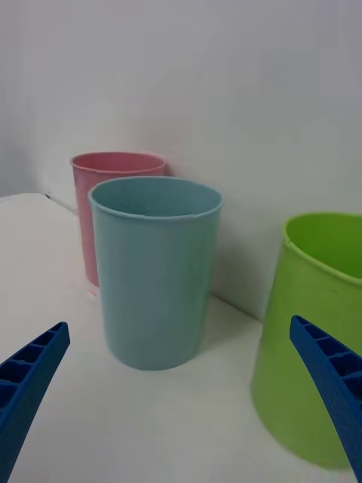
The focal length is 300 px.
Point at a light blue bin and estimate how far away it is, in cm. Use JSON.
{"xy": [154, 253], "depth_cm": 31.3}
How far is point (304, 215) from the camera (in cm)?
32.8
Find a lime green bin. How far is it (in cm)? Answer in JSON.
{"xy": [320, 269], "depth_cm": 23.0}
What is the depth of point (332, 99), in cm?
33.7
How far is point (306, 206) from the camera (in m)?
0.395
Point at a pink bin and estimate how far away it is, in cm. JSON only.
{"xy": [87, 171], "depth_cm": 45.2}
